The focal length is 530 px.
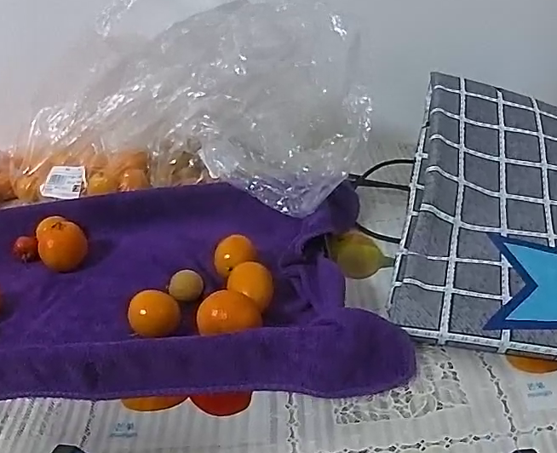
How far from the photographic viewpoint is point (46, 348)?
0.289 m

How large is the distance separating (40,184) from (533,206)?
19.83 inches

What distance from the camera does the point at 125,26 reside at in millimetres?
556

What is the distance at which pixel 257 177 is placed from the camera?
1.484 ft

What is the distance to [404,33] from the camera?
0.574 m

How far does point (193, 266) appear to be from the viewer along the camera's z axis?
0.405m

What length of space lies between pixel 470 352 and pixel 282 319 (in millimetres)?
126

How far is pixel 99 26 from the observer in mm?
473

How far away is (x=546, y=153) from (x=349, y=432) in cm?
32.8

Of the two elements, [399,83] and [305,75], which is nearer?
[305,75]

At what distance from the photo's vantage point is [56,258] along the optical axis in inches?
16.19

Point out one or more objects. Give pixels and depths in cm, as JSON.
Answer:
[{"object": "blue star", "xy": [544, 257], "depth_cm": 36.1}, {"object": "pale round fruit", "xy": [186, 287], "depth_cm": 36.3}]

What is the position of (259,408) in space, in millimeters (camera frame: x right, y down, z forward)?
(-11, 104, 290)

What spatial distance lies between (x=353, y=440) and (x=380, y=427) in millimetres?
17

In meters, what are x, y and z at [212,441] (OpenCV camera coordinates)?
(-0.037, 0.117, 0.270)

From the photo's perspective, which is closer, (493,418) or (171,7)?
(493,418)

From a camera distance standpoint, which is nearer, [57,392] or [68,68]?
[57,392]

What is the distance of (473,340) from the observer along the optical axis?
30.4 cm
